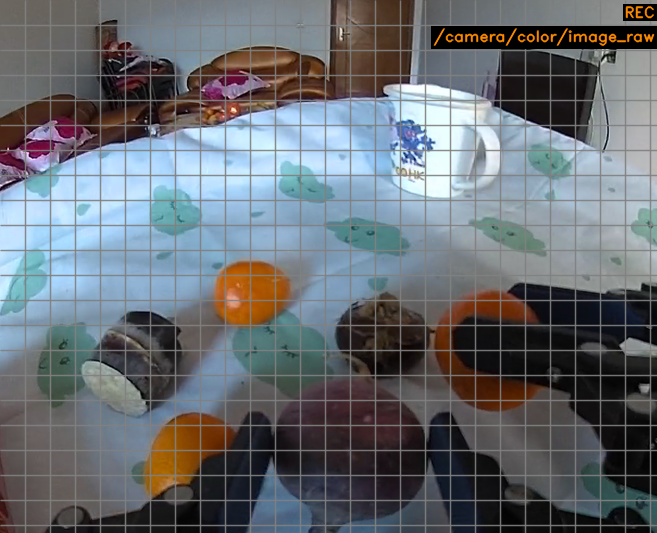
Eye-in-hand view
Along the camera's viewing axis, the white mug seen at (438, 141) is 310 mm out.
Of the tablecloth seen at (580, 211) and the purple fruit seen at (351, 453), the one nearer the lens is the purple fruit.
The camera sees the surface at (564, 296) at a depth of 126 mm.
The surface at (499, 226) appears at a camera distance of 299 mm.
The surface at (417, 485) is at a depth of 98 mm.
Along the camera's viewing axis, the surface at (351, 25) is 3537 mm out.
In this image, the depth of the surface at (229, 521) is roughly 68 mm.
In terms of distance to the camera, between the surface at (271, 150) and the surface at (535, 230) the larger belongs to the surface at (271, 150).
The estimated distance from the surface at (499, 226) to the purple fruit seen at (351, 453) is 261 mm.
